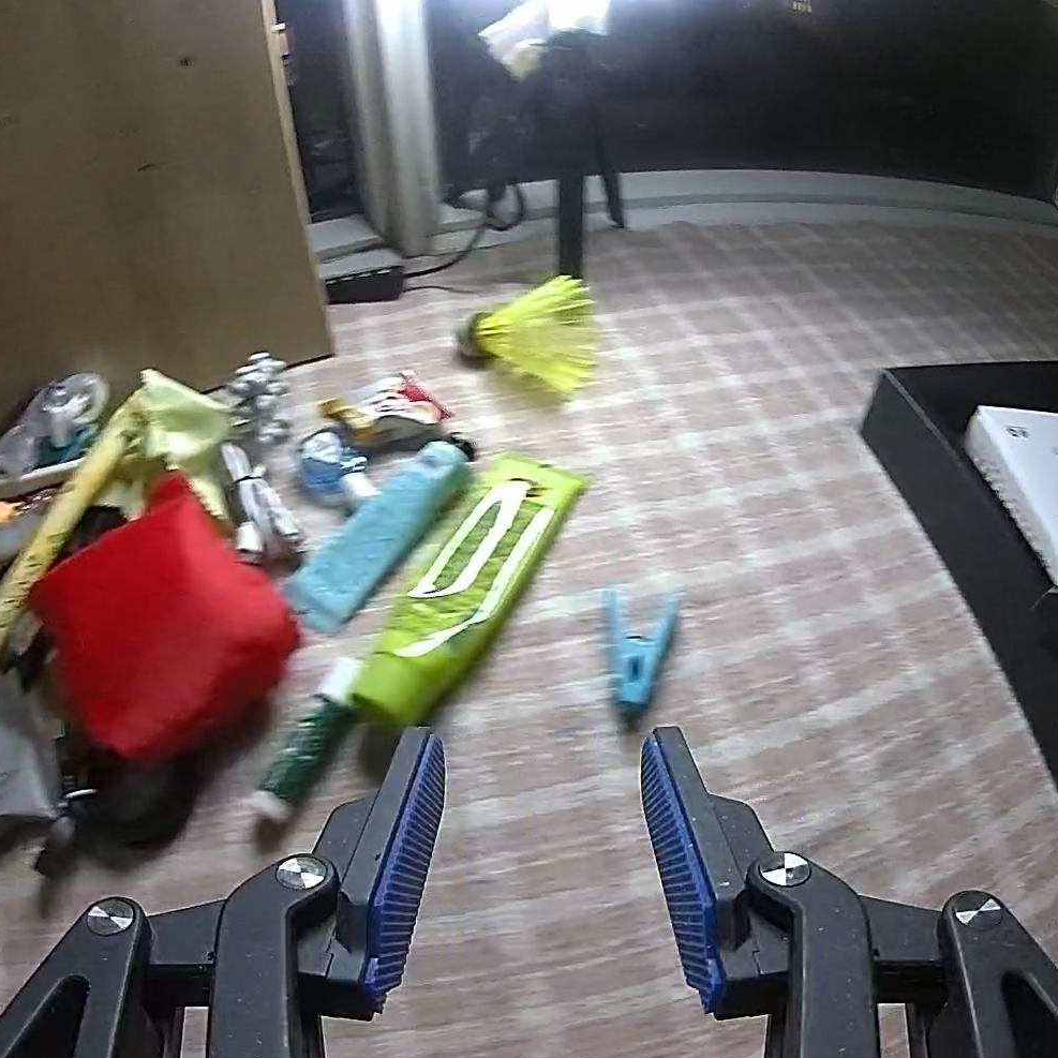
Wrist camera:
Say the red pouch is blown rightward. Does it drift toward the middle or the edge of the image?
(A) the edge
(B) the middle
B
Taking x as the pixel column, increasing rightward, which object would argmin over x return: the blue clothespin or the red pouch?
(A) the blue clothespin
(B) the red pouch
B
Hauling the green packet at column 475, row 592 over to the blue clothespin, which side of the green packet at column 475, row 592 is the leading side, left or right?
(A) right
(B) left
A
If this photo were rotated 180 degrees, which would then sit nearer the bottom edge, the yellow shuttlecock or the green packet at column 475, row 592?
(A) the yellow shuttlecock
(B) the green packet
A
